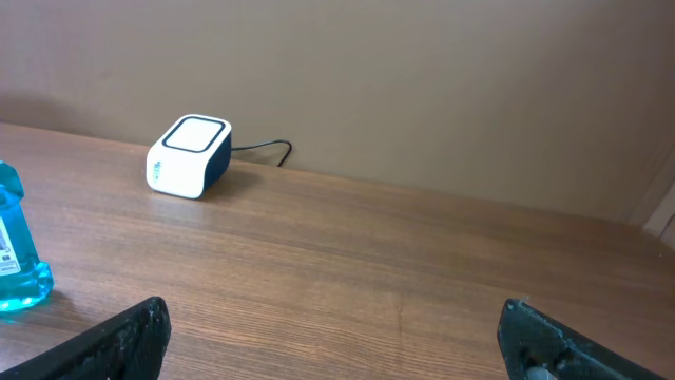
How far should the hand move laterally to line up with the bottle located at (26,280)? left 26.0 cm
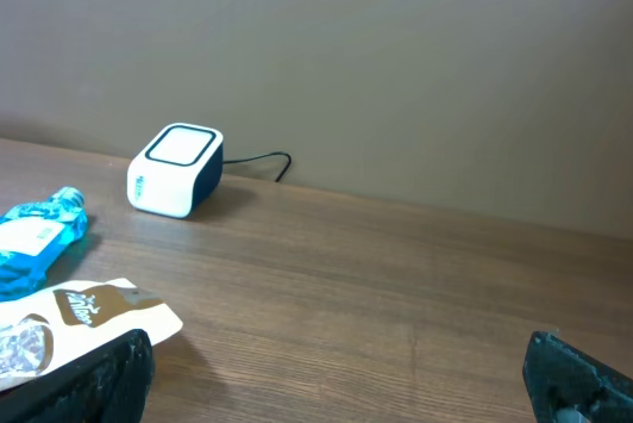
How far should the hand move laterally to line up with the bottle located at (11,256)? left 28.5 cm
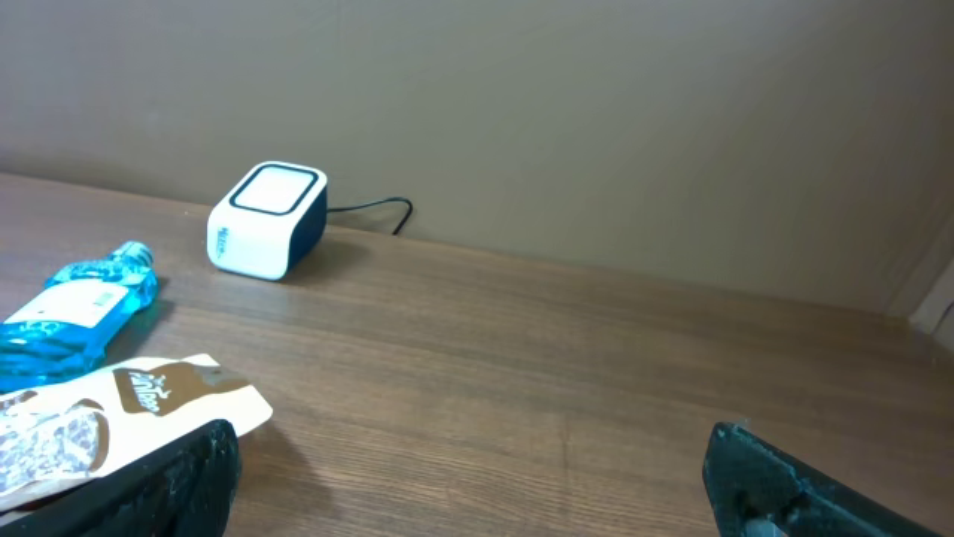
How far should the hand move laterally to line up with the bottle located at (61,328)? left 28.4 cm
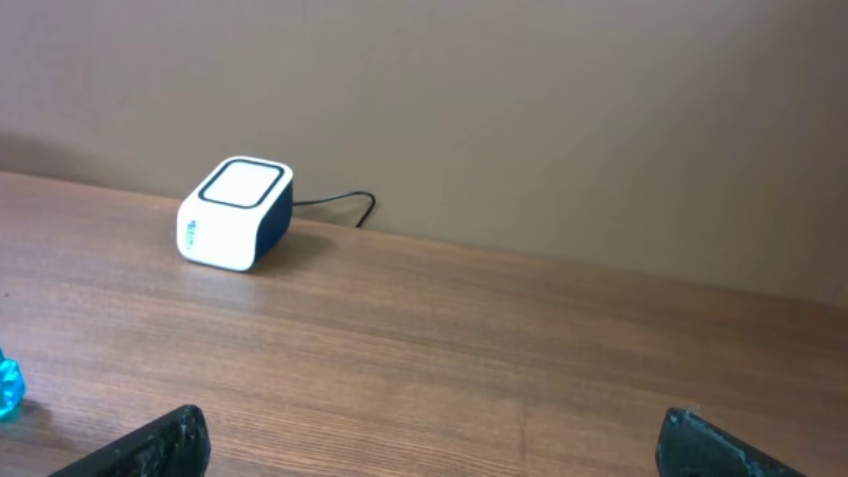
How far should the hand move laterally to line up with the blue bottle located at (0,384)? left 26.6 cm
